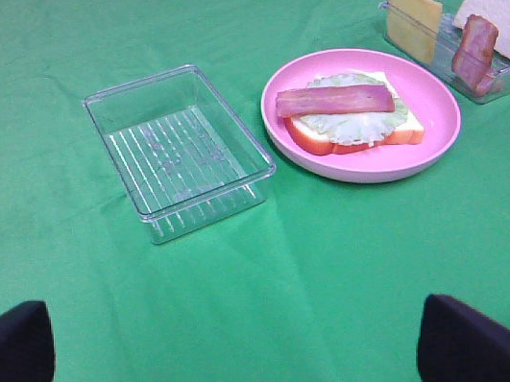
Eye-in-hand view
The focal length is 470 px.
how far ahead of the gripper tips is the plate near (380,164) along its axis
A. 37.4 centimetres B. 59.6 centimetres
A.
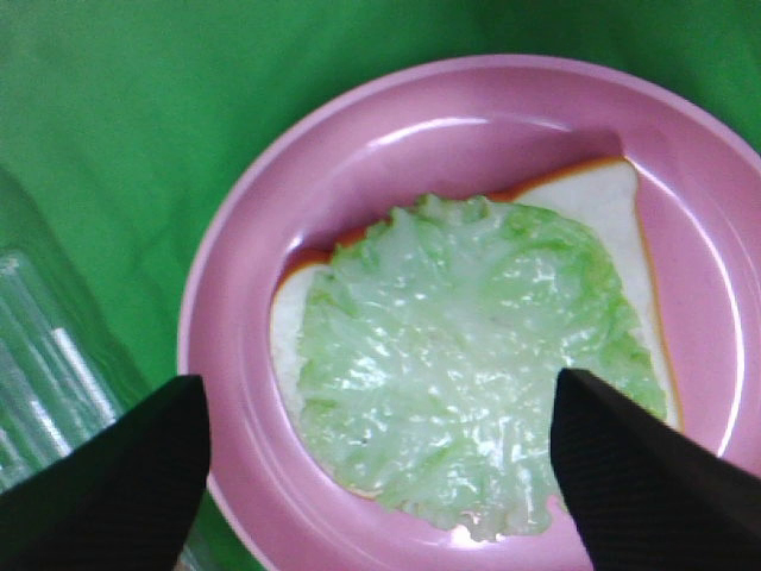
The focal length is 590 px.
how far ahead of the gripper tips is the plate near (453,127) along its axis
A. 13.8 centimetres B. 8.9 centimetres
B.
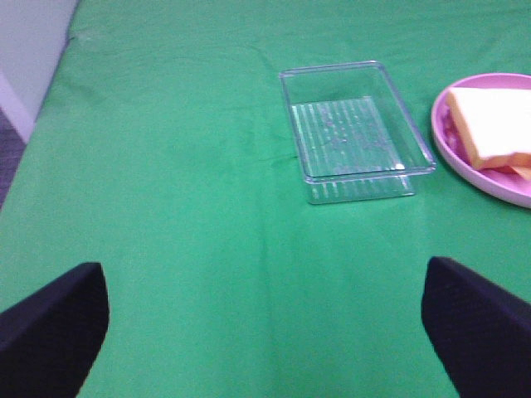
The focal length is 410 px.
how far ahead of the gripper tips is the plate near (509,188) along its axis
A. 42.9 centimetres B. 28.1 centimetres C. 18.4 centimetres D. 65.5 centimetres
B.
